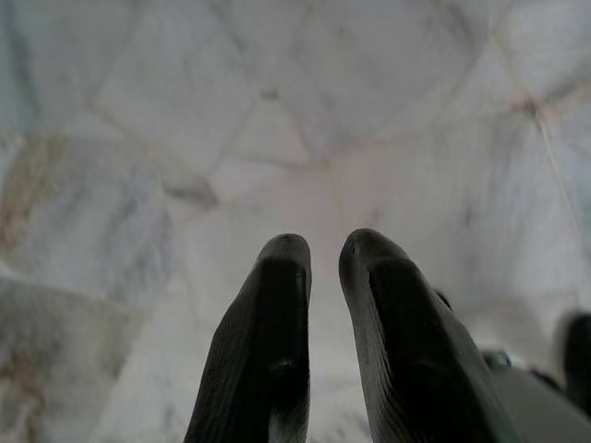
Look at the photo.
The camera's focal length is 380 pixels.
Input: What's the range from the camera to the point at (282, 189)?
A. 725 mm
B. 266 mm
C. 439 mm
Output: A
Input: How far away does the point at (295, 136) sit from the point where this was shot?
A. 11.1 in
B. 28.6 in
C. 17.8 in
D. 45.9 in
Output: B
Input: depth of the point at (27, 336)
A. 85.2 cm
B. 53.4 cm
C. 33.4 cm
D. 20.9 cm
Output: A
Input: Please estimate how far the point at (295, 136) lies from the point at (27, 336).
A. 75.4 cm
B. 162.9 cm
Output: A
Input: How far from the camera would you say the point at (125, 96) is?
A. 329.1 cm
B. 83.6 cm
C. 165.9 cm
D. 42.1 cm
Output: B
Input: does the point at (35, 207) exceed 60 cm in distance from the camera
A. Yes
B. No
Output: A
